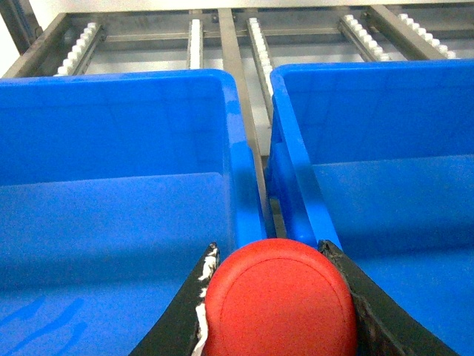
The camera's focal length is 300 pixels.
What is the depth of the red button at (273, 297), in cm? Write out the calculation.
Actual size ≈ 3.4 cm
Edge pixels: (206, 297), (351, 297)
Size in pixels = 351 − 206 = 145 px
Distance from the camera = focal length × actual size / size in pixels = 300 × 3.4 / 145 = 7.0 cm
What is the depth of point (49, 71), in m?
0.720
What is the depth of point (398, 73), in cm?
34.5
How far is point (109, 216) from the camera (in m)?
0.392
